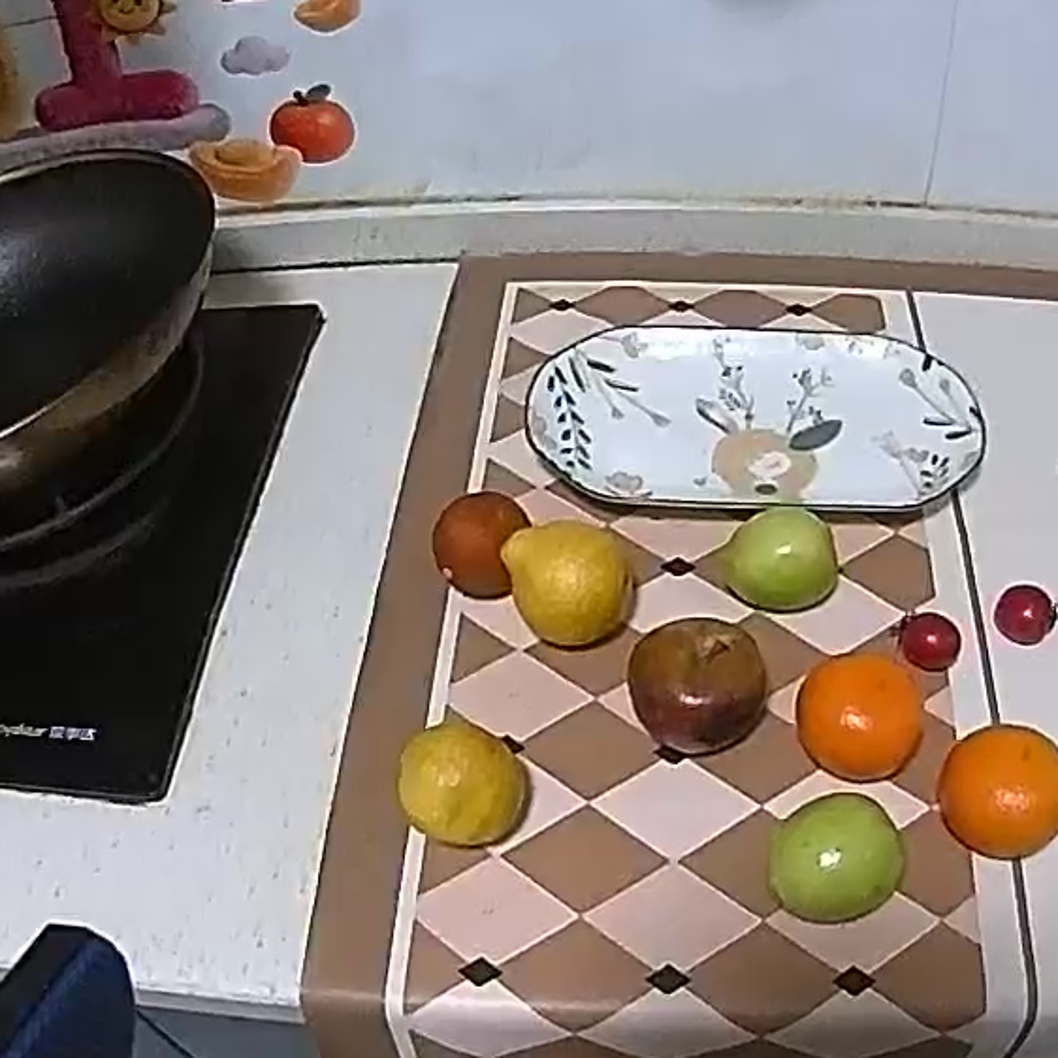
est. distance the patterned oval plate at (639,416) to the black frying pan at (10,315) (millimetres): 436
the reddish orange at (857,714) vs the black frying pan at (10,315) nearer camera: reddish orange
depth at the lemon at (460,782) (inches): 19.8
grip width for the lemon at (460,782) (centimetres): 6.0
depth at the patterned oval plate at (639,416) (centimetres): 70.8
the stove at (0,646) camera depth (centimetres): 61.2
